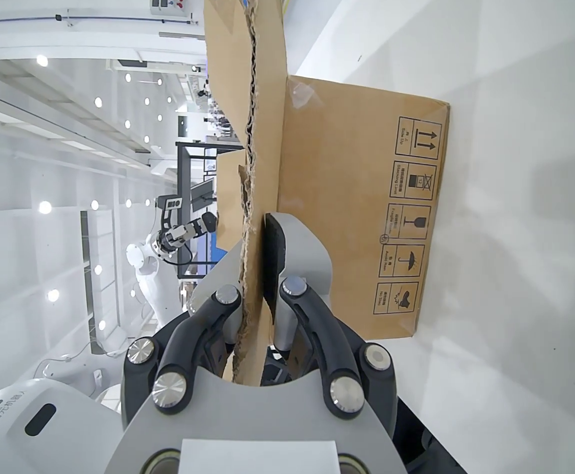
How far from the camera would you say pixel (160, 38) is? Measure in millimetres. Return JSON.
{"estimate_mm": 3203}
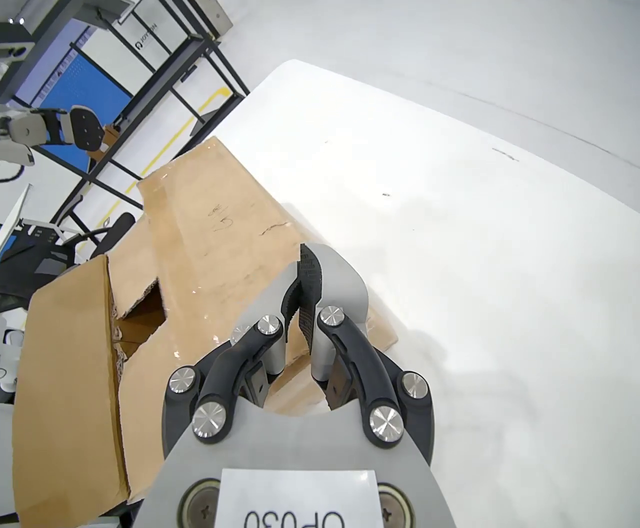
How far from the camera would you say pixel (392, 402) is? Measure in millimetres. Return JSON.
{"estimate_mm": 62}
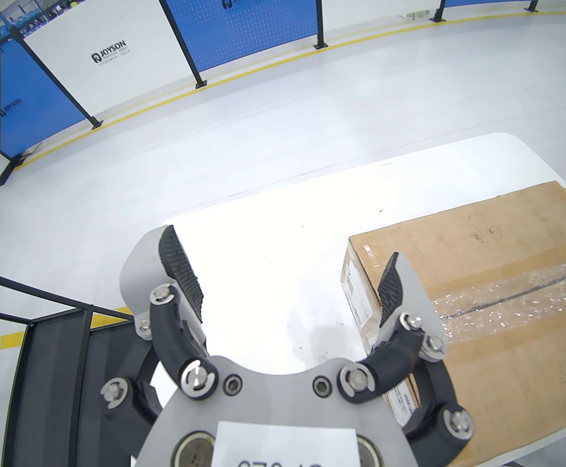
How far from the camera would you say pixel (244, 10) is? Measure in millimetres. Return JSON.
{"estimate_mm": 1905}
